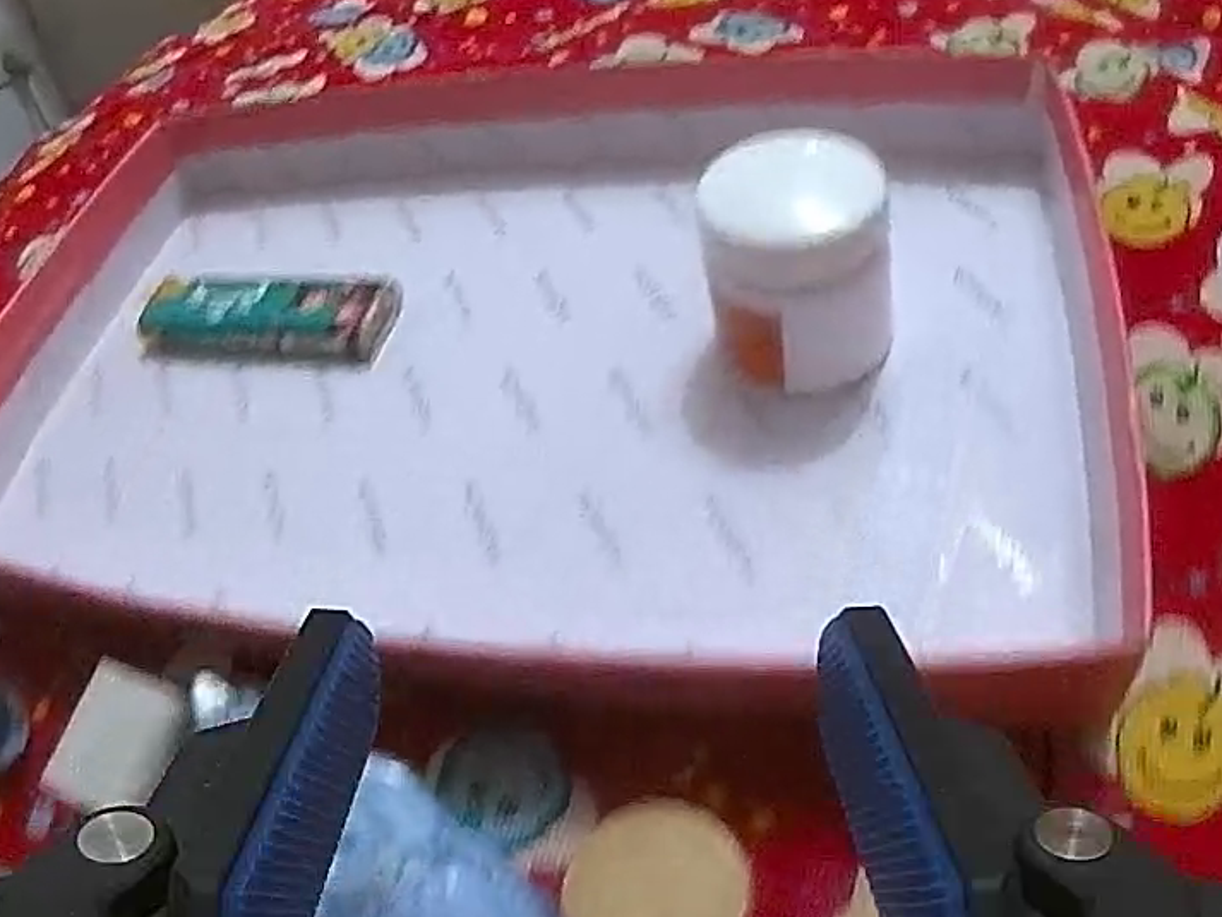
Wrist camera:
### Is the width of the white-lidded orange jar too great for fingers that open to 0.6 inches?
(1) No (2) Yes
2

### Taking the green battery as reference, does the pink tray at 549,491 lie to the right or left of it in the picture?
(1) right (2) left
1

### Image-space vertical direction of the white-lidded orange jar relative to the pink tray at 549,491: up or down?
(1) down (2) up
2

### Assuming the green battery stays put, should the pink tray at 549,491 be carried down or up in the picture to reach it?
(1) down (2) up
2

### The white-lidded orange jar stays where it is. Does the pink tray at 549,491 need to be moved left or right to reach it?
(1) left (2) right
2

